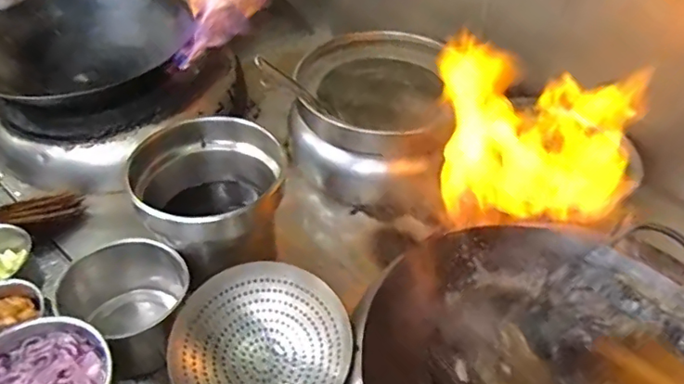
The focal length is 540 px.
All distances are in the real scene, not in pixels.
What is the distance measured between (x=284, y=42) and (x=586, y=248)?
0.79m

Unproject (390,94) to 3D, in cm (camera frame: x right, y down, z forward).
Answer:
(8.5, -17.6, 97.7)

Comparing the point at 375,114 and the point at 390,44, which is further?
the point at 390,44

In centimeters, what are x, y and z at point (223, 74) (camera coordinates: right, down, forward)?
(-22.1, -21.8, 98.7)

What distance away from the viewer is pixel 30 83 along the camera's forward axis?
97.2 cm

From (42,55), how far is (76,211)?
1.073ft

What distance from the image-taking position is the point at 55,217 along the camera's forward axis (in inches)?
33.25

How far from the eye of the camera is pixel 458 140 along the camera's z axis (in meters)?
0.68

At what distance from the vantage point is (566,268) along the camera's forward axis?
0.69 metres

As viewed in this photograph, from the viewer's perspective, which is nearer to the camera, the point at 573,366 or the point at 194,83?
the point at 573,366

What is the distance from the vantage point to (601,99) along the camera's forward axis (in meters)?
0.68

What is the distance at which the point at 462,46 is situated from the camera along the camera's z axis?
69.6 cm

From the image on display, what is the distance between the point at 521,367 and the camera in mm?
637

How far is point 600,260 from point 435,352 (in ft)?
0.80

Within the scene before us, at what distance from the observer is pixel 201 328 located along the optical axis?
2.336 ft

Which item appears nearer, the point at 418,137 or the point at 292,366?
the point at 292,366

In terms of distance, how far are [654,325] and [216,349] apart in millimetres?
531

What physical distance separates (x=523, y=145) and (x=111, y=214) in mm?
670

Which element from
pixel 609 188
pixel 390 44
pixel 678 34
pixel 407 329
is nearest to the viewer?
pixel 407 329

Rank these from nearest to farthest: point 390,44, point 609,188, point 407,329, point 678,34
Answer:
point 407,329
point 609,188
point 678,34
point 390,44

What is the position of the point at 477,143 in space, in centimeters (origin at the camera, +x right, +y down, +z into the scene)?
(16.9, -6.1, 68.9)

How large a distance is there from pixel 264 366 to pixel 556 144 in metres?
0.47

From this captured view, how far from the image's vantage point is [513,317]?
0.68m
